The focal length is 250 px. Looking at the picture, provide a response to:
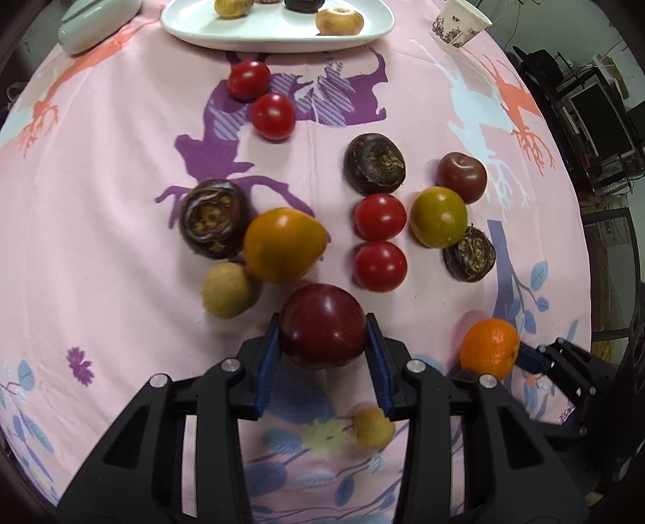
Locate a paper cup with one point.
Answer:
(460, 24)

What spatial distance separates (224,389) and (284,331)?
0.04 metres

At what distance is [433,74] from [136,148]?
0.30 metres

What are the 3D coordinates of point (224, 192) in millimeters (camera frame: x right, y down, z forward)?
(-51, -33, 118)

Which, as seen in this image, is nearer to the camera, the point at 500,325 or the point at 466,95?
the point at 500,325

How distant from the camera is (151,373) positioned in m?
0.11

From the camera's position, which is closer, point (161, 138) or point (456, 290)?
point (161, 138)

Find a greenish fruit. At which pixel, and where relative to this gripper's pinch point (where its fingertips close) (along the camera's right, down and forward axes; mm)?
[439, 216], offset (70, -58, 4)

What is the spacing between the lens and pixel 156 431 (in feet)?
0.14

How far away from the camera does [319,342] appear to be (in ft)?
0.31

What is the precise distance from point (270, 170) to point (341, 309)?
0.10 metres

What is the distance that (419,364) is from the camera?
0.254ft

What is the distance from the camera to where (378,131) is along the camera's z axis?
0.17m

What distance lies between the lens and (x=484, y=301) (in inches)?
6.65

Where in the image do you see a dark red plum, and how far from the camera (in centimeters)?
(322, 324), 9.6 centimeters

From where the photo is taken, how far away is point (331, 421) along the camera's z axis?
130mm

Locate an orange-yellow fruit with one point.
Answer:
[284,244]

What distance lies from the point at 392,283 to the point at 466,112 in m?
0.22

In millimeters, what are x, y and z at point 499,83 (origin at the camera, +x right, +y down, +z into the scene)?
(264, -259, 229)

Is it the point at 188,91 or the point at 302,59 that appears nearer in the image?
the point at 188,91

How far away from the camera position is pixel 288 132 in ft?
0.46

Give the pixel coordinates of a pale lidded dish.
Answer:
(96, 20)

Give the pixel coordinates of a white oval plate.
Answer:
(201,28)
